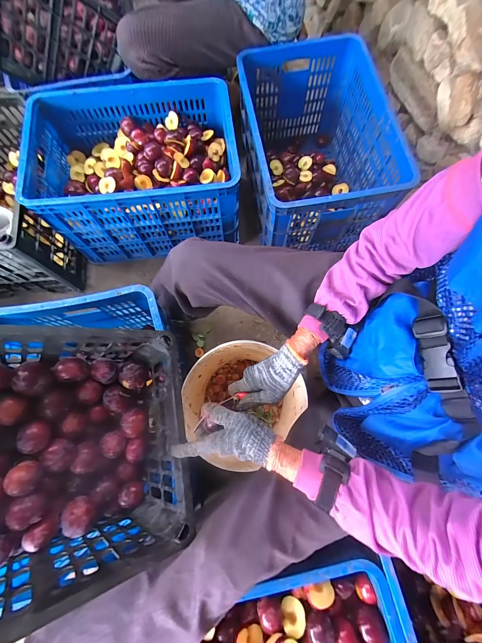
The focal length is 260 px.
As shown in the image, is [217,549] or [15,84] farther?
[15,84]

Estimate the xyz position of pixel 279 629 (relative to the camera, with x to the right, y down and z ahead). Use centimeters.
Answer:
(6.2, 50.4, 42.6)

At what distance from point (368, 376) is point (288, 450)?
6.19 inches

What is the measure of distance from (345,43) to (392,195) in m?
0.513

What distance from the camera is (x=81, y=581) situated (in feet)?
1.062

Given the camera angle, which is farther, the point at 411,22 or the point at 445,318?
the point at 411,22

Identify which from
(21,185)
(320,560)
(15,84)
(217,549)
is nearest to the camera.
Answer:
(217,549)

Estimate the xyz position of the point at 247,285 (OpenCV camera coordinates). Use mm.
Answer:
(11, -61, 450)

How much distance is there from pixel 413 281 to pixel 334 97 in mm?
849

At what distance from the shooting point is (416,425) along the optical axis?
353 mm

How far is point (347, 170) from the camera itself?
91.3 cm

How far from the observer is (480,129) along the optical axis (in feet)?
2.320

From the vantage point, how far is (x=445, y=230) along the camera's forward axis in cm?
27.4

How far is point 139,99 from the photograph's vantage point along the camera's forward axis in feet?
2.435

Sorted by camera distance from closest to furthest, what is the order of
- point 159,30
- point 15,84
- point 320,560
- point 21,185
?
1. point 320,560
2. point 21,185
3. point 159,30
4. point 15,84

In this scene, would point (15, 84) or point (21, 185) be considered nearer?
point (21, 185)

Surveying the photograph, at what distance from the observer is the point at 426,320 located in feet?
1.096

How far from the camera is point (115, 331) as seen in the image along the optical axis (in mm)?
439

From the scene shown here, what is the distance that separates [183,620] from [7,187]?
1.177 m

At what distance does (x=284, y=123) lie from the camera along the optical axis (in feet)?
3.167

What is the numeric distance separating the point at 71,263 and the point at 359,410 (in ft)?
3.120

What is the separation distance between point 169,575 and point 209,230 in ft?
2.562

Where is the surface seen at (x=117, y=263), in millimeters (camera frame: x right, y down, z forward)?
(-435, -202, 916)
